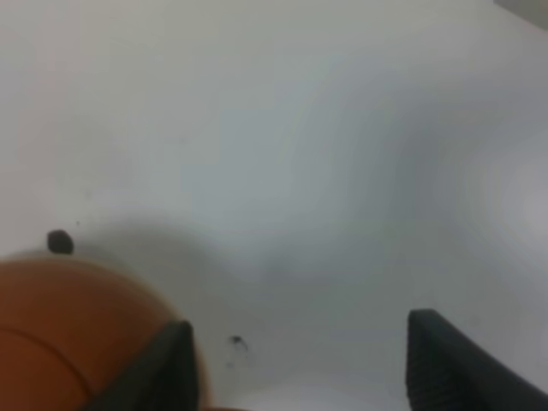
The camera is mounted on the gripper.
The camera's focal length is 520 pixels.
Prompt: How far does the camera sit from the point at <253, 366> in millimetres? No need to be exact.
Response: About 195 mm.

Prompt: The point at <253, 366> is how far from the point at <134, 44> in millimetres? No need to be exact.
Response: About 137 mm.

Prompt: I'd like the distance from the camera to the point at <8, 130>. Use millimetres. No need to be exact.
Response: About 194 mm.

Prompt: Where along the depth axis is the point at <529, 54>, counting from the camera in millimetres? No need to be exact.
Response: About 266 mm.

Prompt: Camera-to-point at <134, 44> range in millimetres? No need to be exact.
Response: About 214 mm.

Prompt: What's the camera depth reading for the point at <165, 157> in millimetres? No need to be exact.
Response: About 207 mm.

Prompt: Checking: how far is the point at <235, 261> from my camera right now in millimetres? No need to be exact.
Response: About 203 mm.

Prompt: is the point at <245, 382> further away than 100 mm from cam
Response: Yes.

